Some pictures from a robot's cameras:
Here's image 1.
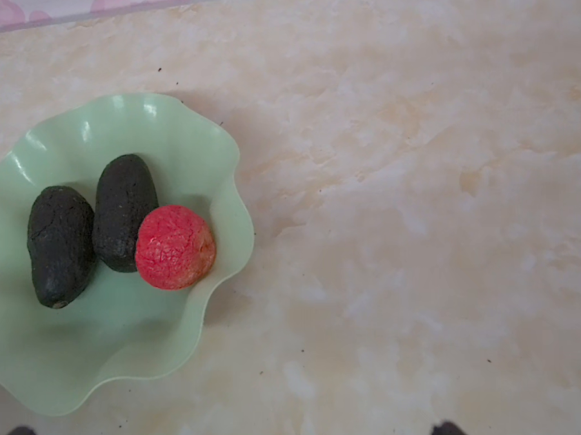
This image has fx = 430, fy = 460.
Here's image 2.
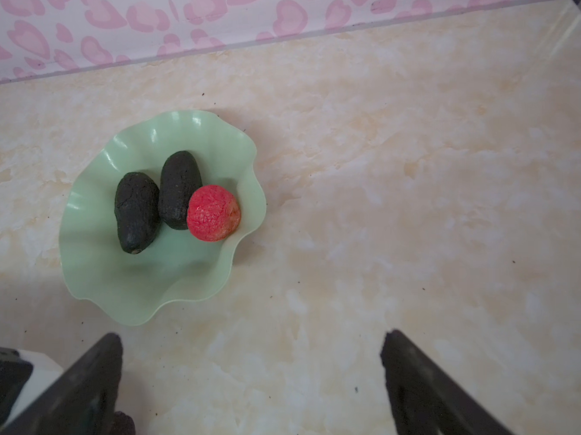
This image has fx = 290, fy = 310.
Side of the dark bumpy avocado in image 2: left.
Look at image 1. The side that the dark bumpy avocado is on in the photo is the left.
